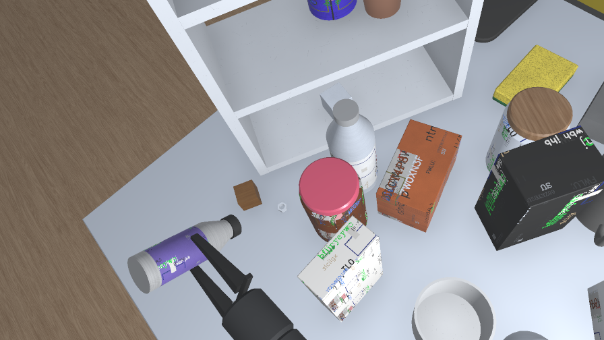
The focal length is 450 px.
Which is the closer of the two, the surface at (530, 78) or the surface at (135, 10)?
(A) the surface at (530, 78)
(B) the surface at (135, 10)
(A)
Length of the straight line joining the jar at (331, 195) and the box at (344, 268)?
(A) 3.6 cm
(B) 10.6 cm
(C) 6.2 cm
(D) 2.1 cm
(B)
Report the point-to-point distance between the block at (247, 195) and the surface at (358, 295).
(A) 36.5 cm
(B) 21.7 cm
(B)
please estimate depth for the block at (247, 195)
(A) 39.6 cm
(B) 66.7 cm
(B)
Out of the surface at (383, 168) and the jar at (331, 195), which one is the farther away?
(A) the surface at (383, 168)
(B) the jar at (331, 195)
(A)
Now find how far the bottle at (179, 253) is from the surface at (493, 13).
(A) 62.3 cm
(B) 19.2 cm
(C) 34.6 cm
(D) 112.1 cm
(A)
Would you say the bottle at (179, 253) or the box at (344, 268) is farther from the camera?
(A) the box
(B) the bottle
(B)
